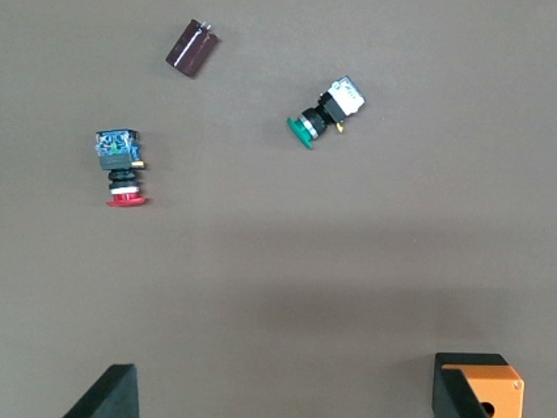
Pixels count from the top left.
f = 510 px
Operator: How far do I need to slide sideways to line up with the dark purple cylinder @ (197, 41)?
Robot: Left 11.4 centimeters.
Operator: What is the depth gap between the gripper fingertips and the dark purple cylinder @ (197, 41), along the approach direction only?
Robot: About 36.9 centimeters.
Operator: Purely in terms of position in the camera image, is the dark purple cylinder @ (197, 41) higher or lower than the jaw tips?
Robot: Higher.
